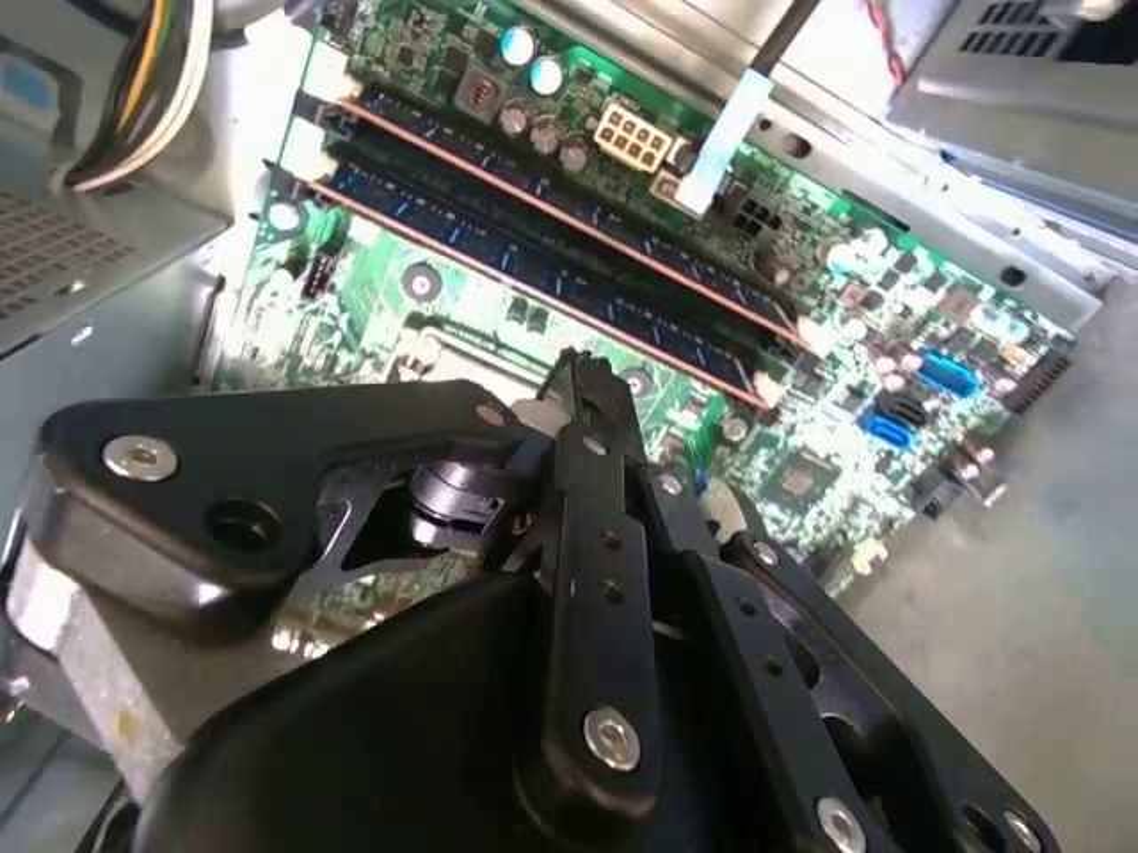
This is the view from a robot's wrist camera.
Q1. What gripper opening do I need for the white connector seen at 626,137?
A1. The width of the white connector seen at 626,137 is 1.2 centimeters.

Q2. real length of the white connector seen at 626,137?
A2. The estimated length of the white connector seen at 626,137 is 1.9 centimeters.

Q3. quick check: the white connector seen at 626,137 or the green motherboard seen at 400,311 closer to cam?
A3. Looking at the white connector seen at 626,137 and the green motherboard seen at 400,311, what sits nearer the lens is the white connector.

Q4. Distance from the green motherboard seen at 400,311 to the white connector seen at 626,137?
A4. Measured in 3D, the distance from the white connector seen at 626,137 to the green motherboard seen at 400,311 is 8.7 centimeters.

